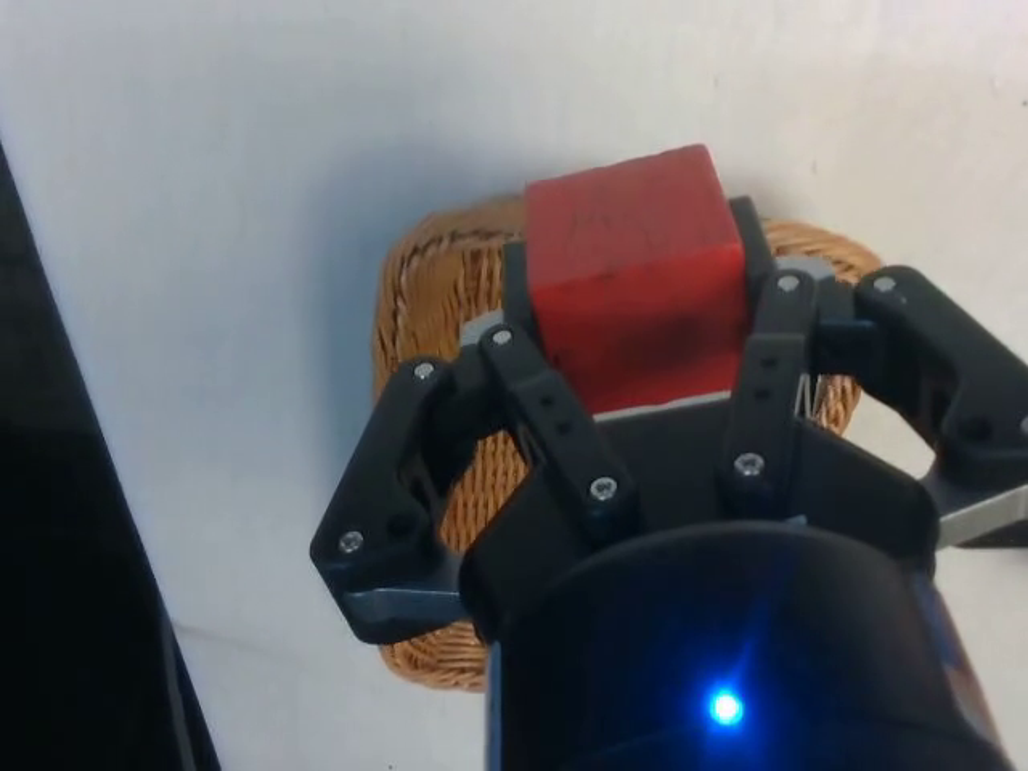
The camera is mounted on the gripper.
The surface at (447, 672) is 6.4cm above the work surface.
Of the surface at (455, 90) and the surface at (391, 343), the surface at (455, 90) is lower.
